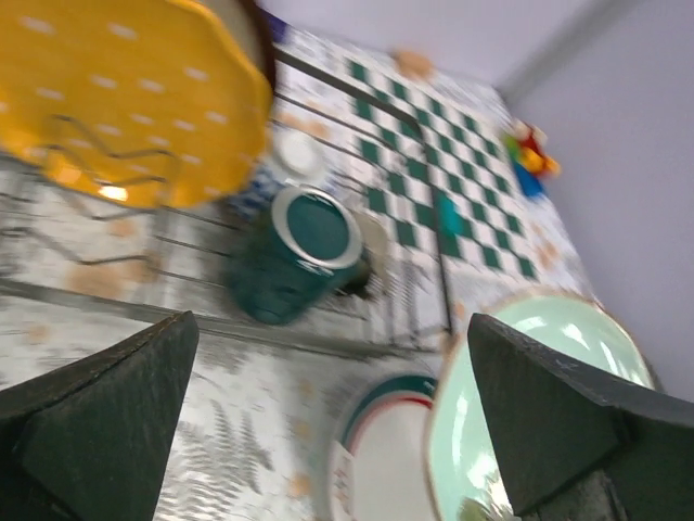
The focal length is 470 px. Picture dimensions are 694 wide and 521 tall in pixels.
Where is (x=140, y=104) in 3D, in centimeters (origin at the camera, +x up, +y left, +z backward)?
(10.6, 14.1, -31.4)

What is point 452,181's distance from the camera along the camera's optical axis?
0.672m

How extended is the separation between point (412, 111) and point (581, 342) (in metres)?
0.469

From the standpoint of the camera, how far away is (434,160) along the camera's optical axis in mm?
672

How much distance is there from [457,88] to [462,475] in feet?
2.247

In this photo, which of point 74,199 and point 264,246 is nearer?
point 264,246

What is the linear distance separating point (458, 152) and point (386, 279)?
302 mm

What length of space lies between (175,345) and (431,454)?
204 millimetres

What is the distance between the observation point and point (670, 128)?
70.3 centimetres

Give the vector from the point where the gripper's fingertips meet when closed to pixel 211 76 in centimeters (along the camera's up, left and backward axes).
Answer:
(13.8, 8.1, -14.8)

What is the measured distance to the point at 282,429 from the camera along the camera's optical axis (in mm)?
375

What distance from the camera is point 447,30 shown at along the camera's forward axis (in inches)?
28.83

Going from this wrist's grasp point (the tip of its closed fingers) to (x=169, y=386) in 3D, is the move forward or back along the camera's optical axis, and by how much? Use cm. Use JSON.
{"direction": "back", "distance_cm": 2.5}

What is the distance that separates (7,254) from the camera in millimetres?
322

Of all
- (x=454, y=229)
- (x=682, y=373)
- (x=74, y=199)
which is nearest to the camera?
(x=74, y=199)

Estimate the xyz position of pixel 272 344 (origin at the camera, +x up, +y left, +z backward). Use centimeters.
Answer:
(-7.3, 6.5, -40.4)

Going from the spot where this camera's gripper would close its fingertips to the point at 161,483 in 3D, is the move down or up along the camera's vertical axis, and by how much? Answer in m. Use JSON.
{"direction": "down", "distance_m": 0.038}

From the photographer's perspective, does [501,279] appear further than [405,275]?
Yes

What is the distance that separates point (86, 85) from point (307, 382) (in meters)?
0.281

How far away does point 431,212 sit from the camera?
24.14 inches

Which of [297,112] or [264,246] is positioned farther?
[297,112]

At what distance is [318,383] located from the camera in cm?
41.2

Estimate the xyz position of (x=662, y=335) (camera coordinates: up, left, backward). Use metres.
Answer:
(-0.116, -0.482, -0.717)

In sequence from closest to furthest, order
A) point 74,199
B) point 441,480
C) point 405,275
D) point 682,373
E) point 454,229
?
point 441,480 < point 74,199 < point 405,275 < point 454,229 < point 682,373

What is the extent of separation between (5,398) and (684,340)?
0.838 metres

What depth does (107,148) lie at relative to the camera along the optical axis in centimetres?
33.9

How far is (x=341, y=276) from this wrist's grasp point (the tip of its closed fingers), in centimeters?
19.3
